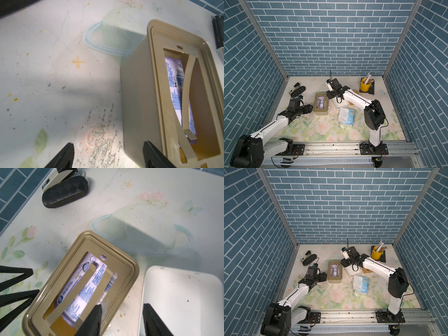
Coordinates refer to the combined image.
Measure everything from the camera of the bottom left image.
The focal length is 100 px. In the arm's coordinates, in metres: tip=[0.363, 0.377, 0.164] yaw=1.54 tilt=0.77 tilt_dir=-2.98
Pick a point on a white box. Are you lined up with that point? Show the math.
White box: at (182, 297)
Going straight down, the gripper lands at: (131, 293)
Gap right in the picture ≈ 0.112 m
Gap up in the picture ≈ -0.007 m
Picture right, in the arm's axes = (cos(yaw), sin(yaw)) = (cos(1.54), sin(1.54)) = (0.031, 1.000)
Picture up, in the arm's axes = (-sin(yaw), cos(yaw)) = (-1.000, 0.031)
Move = gap right · picture right + gap up · picture up = 0.112 · (0.031, 1.000) + (-0.007) · (-1.000, 0.031) = (0.010, 0.112) m
New position = tip + move = (0.363, 0.377) + (0.010, 0.112) = (0.373, 0.489) m
Distance to move = √(0.010² + 0.112²) = 0.112 m
Lined up (within 0.02 m)? 0.112 ≥ 0.02, so no
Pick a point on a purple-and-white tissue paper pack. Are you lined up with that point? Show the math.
Purple-and-white tissue paper pack: at (83, 294)
Going straight down, the gripper lands at: (131, 293)
Gap right in the picture ≈ -0.079 m
Gap up in the picture ≈ 0.003 m
Picture right, in the arm's axes = (cos(yaw), sin(yaw)) = (cos(1.54), sin(1.54)) = (0.031, 1.000)
Picture up, in the arm's axes = (-sin(yaw), cos(yaw)) = (-1.000, 0.031)
Move = gap right · picture right + gap up · picture up = -0.079 · (0.031, 1.000) + 0.003 · (-1.000, 0.031) = (-0.005, -0.079) m
New position = tip + move = (0.363, 0.377) + (-0.005, -0.079) = (0.358, 0.298) m
Distance to move = √((-0.005)² + (-0.079)²) = 0.079 m
Lined up (within 0.02 m)? 0.079 ≥ 0.02, so no
